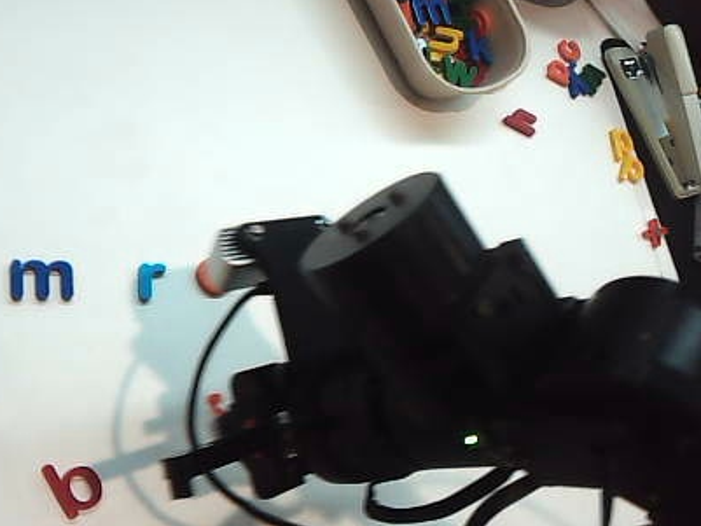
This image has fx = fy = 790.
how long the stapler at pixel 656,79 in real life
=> around 0.149m
